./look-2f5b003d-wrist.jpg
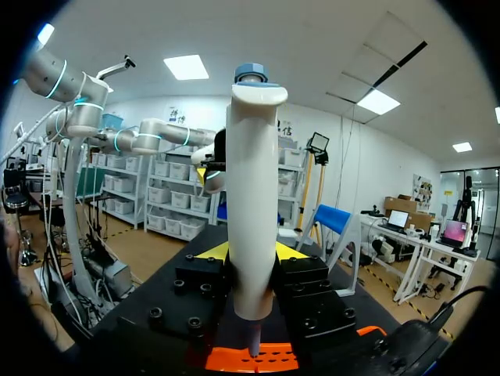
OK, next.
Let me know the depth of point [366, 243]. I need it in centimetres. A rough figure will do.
239
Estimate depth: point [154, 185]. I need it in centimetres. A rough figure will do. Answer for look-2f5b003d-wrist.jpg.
268
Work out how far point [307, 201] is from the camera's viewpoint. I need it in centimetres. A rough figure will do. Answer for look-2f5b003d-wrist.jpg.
269
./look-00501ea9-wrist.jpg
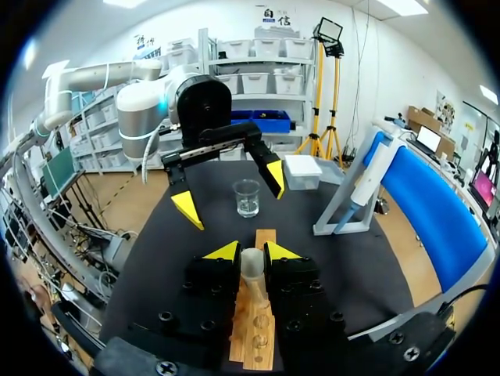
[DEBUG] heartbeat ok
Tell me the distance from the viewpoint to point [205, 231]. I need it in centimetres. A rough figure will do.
40
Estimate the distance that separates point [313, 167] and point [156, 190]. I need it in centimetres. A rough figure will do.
193
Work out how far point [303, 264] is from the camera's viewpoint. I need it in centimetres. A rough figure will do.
9
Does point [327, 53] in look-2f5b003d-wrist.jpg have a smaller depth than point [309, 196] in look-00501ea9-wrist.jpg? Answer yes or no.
No
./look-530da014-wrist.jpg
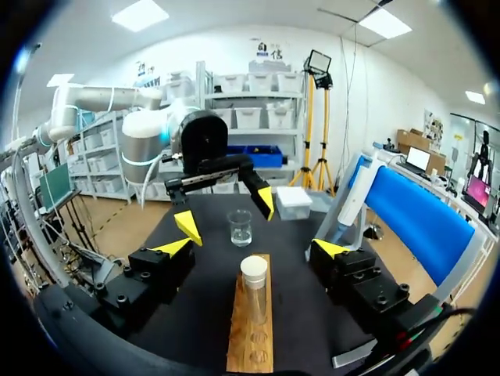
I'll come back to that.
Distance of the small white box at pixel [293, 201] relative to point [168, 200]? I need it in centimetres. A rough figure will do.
203
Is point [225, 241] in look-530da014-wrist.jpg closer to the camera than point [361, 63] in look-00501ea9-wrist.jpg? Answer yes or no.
Yes
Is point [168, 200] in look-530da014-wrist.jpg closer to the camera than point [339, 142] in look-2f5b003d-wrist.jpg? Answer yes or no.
Yes
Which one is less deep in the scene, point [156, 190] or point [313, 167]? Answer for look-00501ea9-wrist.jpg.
point [313, 167]
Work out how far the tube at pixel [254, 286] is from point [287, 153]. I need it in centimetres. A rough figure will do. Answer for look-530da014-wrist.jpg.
234
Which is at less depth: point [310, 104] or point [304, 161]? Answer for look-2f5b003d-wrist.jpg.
point [304, 161]
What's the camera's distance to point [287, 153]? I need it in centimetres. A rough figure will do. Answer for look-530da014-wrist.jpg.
234
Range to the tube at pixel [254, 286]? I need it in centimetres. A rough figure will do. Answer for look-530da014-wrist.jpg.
12
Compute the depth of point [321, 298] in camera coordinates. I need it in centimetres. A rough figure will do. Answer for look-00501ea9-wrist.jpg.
6
